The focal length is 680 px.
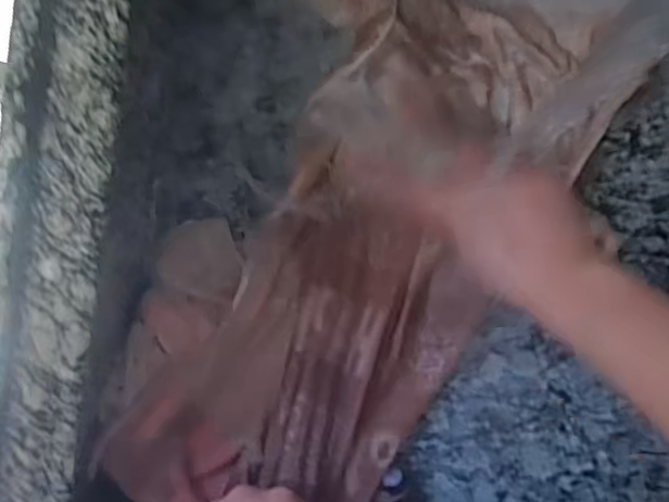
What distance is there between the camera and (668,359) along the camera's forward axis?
0.357m

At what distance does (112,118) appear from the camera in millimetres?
362

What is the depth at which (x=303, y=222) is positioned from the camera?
51.3 cm

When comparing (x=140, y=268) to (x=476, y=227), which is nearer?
(x=476, y=227)

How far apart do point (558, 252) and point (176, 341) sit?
10.87 inches

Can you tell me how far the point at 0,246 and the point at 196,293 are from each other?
18.3 centimetres

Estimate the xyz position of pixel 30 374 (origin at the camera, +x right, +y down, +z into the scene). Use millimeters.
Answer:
(-172, 70, 379)

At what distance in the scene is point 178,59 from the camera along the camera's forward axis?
50.6 centimetres

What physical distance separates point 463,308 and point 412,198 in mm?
96

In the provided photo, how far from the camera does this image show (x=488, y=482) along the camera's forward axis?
555 millimetres

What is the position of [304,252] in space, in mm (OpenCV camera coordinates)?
(-23, 1, 512)

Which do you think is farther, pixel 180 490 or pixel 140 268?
pixel 140 268

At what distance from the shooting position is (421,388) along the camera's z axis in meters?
0.532

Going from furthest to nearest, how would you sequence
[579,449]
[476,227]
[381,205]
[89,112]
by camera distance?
[579,449] → [381,205] → [476,227] → [89,112]

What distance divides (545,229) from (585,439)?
0.217 meters

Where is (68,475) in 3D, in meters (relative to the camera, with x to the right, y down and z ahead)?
(-0.154, 0.130, 0.390)

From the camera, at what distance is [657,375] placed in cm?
36.0

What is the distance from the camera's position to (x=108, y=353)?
48.1 centimetres

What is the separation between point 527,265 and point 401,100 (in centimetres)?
14.9

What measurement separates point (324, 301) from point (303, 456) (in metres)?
0.108

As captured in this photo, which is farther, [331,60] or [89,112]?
[331,60]

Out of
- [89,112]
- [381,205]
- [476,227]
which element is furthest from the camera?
[381,205]

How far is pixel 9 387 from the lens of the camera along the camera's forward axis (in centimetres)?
37.6
